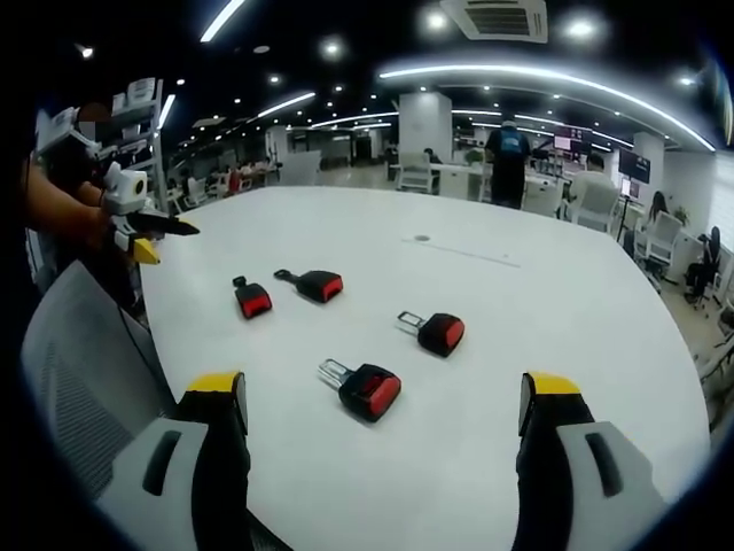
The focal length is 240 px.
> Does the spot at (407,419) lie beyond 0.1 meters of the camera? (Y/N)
Y
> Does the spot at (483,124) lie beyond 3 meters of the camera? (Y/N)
Y
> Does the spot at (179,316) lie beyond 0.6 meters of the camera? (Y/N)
N
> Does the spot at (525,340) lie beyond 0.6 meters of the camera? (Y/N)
N
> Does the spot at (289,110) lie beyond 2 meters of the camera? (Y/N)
Y
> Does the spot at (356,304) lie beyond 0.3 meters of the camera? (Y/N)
Y
